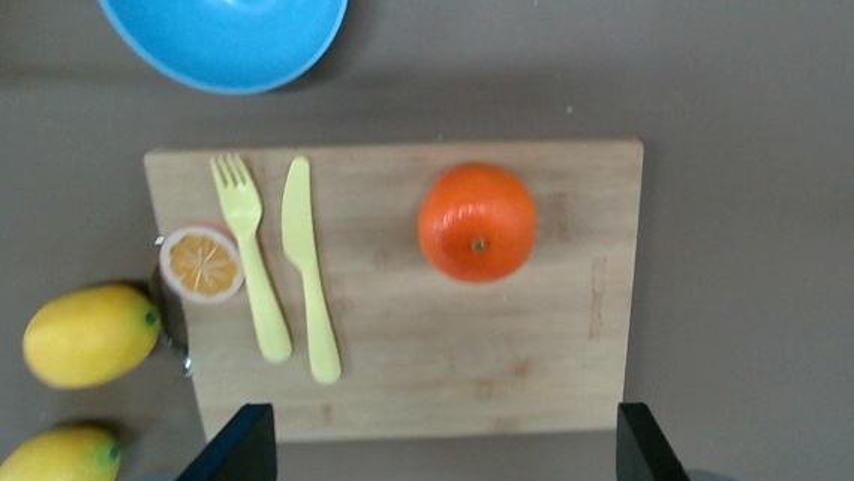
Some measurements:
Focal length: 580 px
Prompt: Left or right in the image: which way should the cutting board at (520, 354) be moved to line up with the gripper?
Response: Left

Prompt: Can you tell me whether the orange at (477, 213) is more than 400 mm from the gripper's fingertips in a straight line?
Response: Nope

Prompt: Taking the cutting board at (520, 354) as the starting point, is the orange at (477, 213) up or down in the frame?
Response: Up

